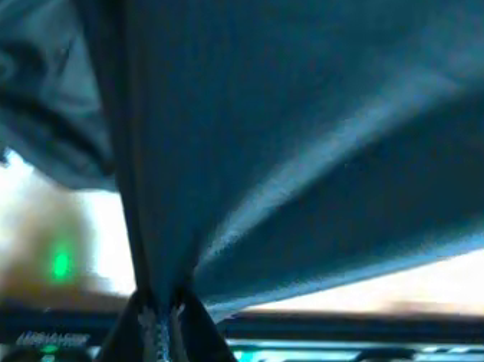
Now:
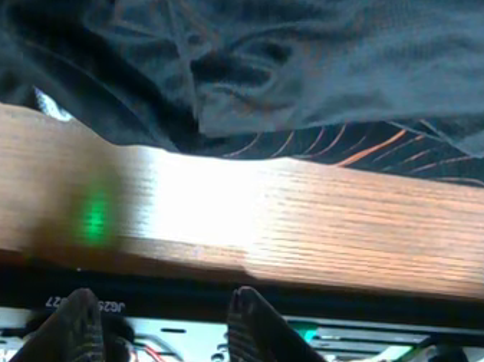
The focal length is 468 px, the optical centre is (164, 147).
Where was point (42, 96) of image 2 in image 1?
[9, 151]
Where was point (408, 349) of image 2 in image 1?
out of view
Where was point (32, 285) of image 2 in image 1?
[5, 324]
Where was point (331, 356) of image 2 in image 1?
out of view
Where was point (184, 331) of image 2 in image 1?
hidden
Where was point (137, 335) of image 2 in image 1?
out of view
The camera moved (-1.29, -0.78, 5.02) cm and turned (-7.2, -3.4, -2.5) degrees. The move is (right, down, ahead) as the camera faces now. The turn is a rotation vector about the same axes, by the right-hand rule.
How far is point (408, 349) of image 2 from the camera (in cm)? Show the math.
Same point in image 1: out of view, so can't triangulate
Depth ≈ 31.9 cm
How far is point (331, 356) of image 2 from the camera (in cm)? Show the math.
Same point in image 1: out of view, so can't triangulate
Depth ≈ 33.2 cm
